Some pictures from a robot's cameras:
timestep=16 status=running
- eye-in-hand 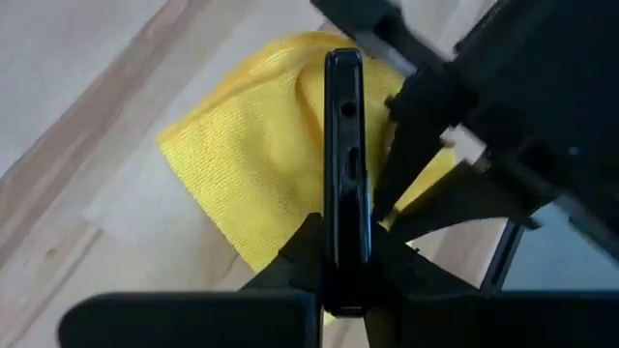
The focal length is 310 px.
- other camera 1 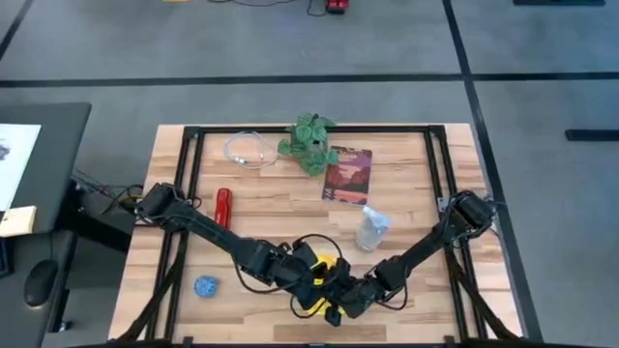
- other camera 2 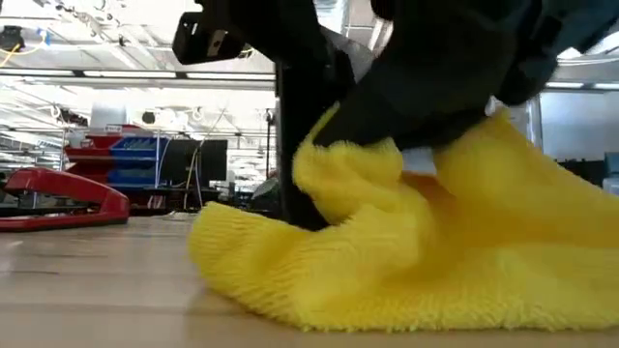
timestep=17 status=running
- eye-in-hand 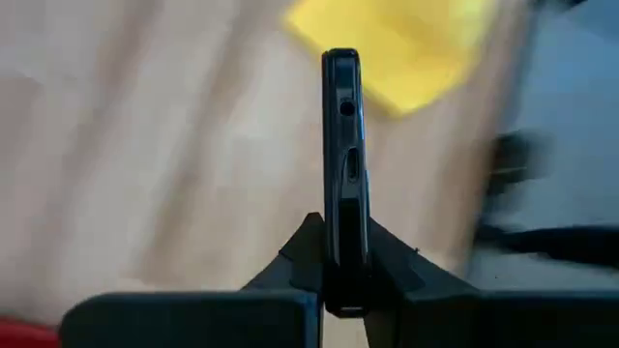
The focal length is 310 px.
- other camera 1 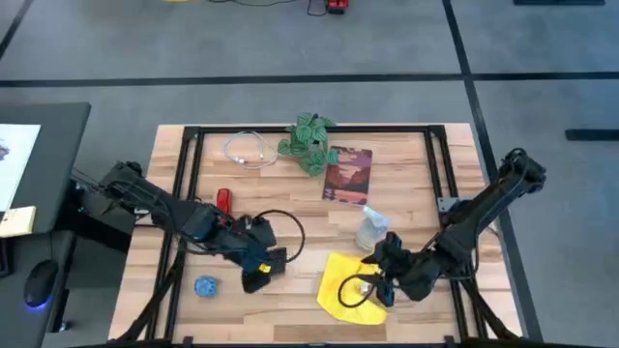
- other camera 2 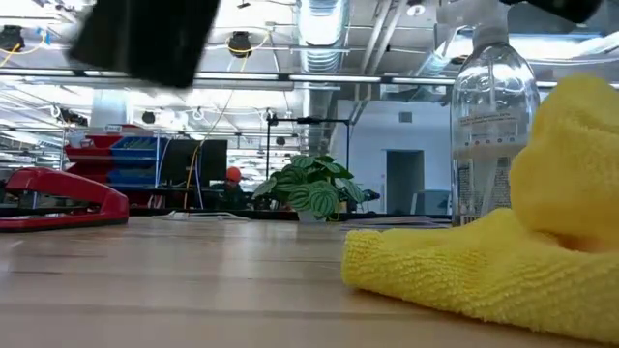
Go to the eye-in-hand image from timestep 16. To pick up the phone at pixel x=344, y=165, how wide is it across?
Approx. 0.011 m
